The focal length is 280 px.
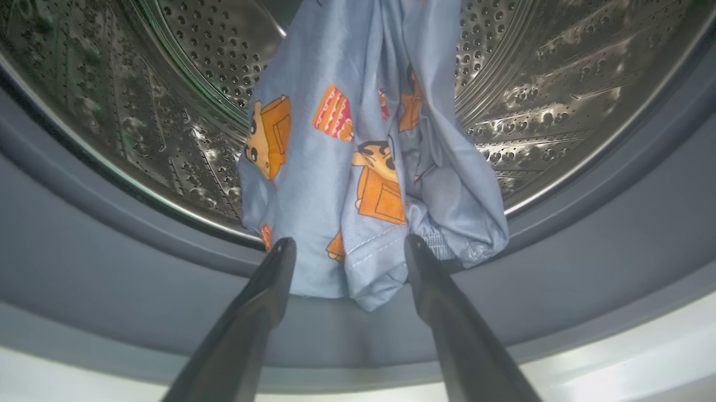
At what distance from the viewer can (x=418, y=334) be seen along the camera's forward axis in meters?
0.145

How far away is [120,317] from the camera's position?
0.334 feet

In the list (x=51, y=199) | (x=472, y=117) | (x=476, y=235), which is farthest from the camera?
(x=472, y=117)

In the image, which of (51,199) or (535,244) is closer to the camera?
(51,199)

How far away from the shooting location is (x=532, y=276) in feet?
0.482

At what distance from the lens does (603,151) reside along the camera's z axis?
0.156m

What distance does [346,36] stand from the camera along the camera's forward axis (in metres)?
0.126

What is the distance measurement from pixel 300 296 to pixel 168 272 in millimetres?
68

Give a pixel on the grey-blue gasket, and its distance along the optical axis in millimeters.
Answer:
(111, 223), 127 millimeters

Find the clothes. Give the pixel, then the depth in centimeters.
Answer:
[363,140], 14.2 centimeters

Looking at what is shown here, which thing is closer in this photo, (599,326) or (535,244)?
(599,326)

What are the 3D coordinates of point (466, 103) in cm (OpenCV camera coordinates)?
(16.1, -13.4, 40.3)

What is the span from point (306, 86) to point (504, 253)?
0.148 metres

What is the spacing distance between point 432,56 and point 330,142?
6.6cm

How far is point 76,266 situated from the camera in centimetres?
10.2

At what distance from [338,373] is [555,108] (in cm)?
33.9

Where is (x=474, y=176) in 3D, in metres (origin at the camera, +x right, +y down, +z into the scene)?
(0.061, -0.009, 0.144)

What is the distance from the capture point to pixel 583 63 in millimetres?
278

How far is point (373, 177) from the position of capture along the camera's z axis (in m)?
0.142
